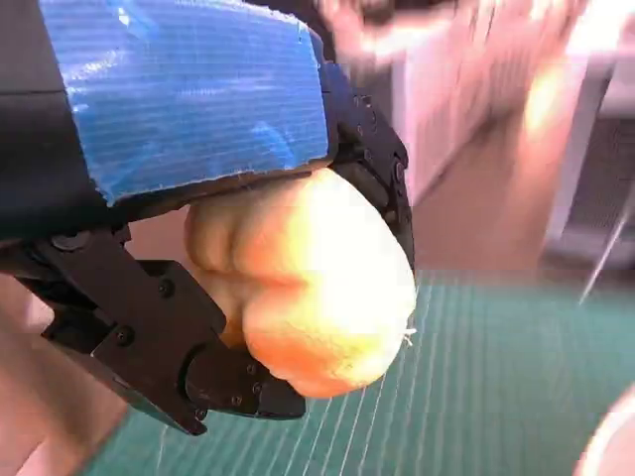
How much depth separates the spot at column 476, row 378 from the spot at column 458, row 150? [metres] Answer in a sentence.
The spot at column 458, row 150 sits deeper in the scene than the spot at column 476, row 378, by 1.70 m.
between the spot at column 547, row 251 and the spot at column 468, row 204 which is further from camera
Answer in a sentence.
Between the spot at column 547, row 251 and the spot at column 468, row 204, the one lying at greater depth is the spot at column 468, row 204.
Let me know the depth of the spot at column 439, row 295. [metres] Answer in a sentence.
By my estimate, the spot at column 439, row 295 is 0.33 m from the camera.
Tell me how far into the scene the spot at column 548, row 259 sits, measured from the camera. [metres] Answer in a sentence.
The range from the camera to the spot at column 548, row 259 is 1.29 m.
What's the camera depth reading for the spot at column 106, row 456? [metres] Answer in a sentence.
From the viewpoint of this photo, the spot at column 106, row 456 is 0.24 m away.
